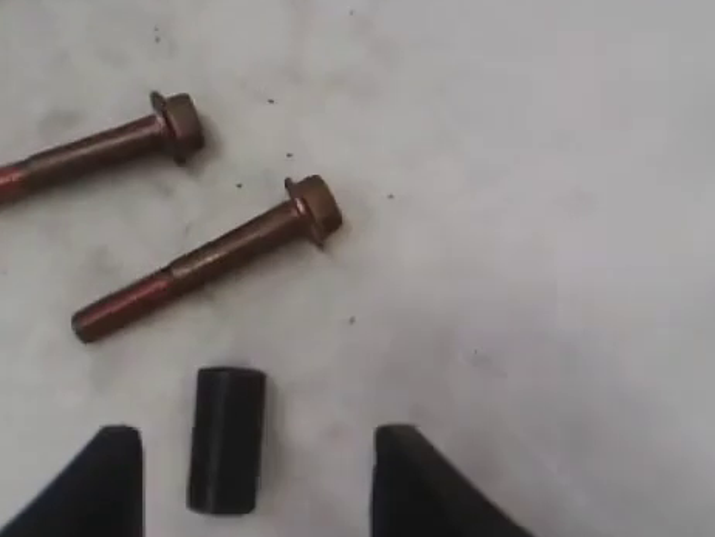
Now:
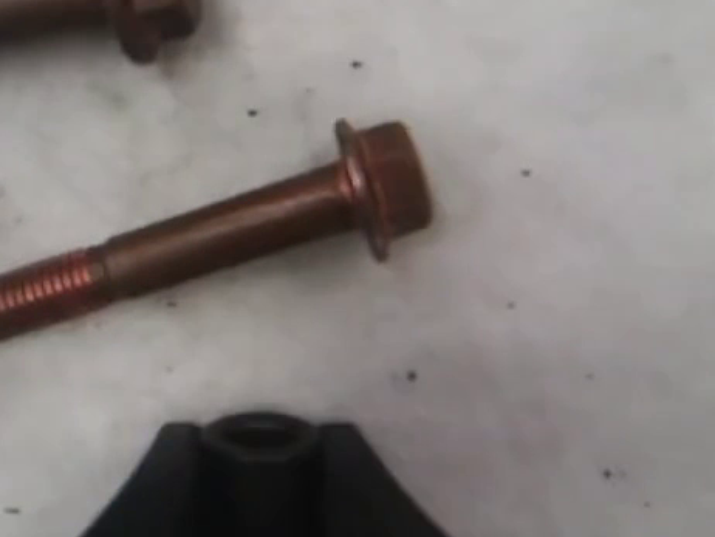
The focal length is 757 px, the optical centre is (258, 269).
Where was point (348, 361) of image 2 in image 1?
[314, 317]
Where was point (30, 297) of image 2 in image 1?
[134, 298]
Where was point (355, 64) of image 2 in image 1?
[288, 155]
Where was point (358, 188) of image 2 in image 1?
[302, 211]
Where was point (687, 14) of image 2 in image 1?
[453, 106]
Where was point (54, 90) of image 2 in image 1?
[131, 189]
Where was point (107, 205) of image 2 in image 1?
[166, 247]
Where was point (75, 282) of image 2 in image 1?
[156, 287]
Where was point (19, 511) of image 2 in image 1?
hidden
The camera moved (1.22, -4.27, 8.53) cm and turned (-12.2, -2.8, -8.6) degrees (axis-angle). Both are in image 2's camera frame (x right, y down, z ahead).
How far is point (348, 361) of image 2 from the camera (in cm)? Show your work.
Match in image 1: (314, 317)
Lens distortion: small
Without the rotation = (314, 317) rotated by (12.2, 2.8, 8.6) degrees = (356, 166)
Disparity in y = 166 - 361 = -195 px
Pixels from centre = 166 - 269 = -103 px
Depth = (focal length × move down - pixels from centre × move ahead) / disparity = (757 × (-4.27) - (-103) × 8.53) / (-195) = (-3232.39 - (-878.59)) / (-195) = -2353.8 / (-195) = 12.1 cm
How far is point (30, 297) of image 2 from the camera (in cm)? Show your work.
Match in image 1: (134, 298)
Lens distortion: small
Without the rotation = (134, 298) rotated by (12.2, 2.8, 8.6) degrees = (179, 120)
Disparity in y = 120 - 297 = -177 px
Pixels from centre = 120 - 269 = -149 px
Depth = (focal length × move down - pixels from centre × move ahead) / disparity = (757 × (-4.27) - (-149) × 8.53) / (-177) = (-3232.39 - (-1270.97)) / (-177) = -1961.42 / (-177) = 11.1 cm
